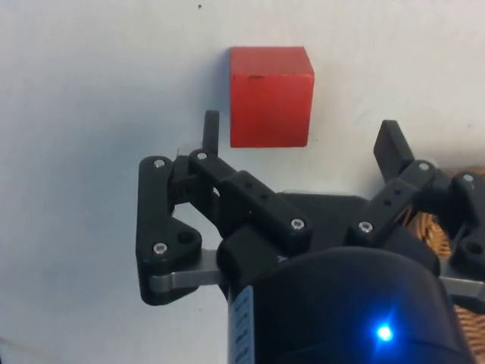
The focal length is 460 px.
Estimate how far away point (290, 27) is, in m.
0.302
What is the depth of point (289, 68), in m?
0.277
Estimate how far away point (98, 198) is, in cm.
37.4
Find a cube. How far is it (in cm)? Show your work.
Pixel: (270, 95)
Opposite edges: (272, 47), (272, 147)
Size in the image = 147 - 47 = 100 px
Actual size ≈ 6.6 cm
Distance from the camera = focal length * actual size / size in the image = 460 * 6.6 / 100 = 30.4 cm
